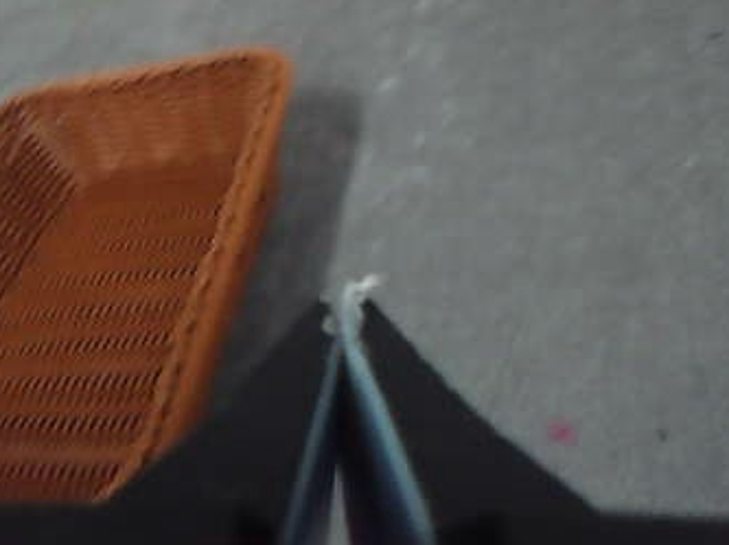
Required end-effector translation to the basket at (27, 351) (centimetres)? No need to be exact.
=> 16 left / 21 down / 30 forward
